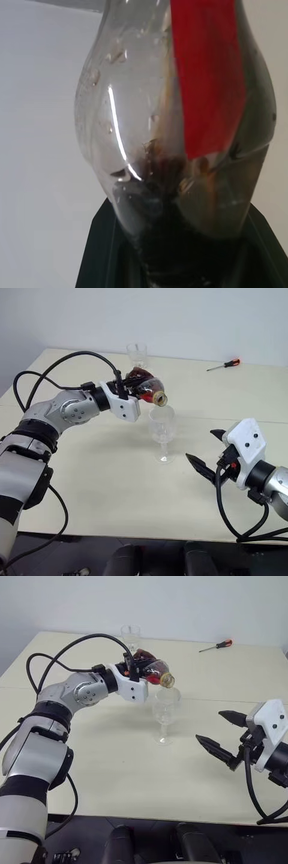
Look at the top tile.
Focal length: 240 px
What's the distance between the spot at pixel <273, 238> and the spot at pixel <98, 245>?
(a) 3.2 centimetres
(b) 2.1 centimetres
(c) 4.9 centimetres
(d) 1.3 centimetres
(c) 4.9 centimetres
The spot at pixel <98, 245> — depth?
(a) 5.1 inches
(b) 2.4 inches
(b) 2.4 inches
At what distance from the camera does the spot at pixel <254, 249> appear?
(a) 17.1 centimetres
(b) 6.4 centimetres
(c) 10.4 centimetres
(b) 6.4 centimetres
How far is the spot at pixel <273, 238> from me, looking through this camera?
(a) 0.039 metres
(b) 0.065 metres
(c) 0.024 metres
(b) 0.065 metres
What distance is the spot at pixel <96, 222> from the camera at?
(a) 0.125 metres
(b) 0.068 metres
(b) 0.068 metres
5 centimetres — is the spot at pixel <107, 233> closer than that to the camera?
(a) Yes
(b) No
(b) No
